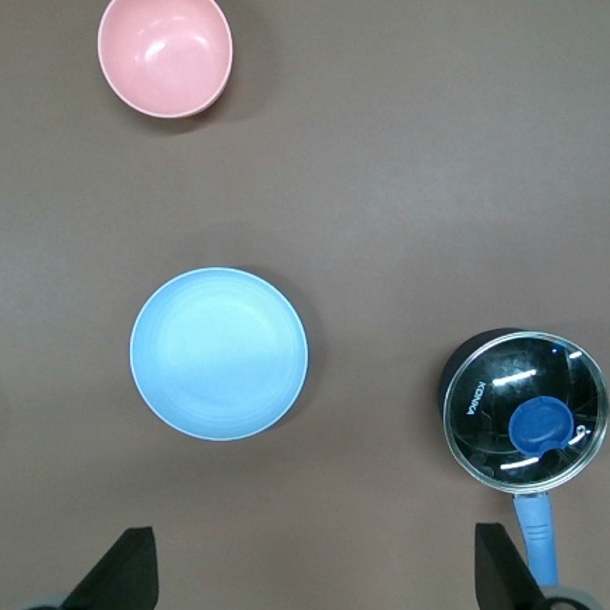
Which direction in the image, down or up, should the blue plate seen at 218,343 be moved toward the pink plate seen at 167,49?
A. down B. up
B
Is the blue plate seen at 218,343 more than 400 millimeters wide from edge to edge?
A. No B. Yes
A
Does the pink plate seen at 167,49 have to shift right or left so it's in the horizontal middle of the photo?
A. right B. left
A
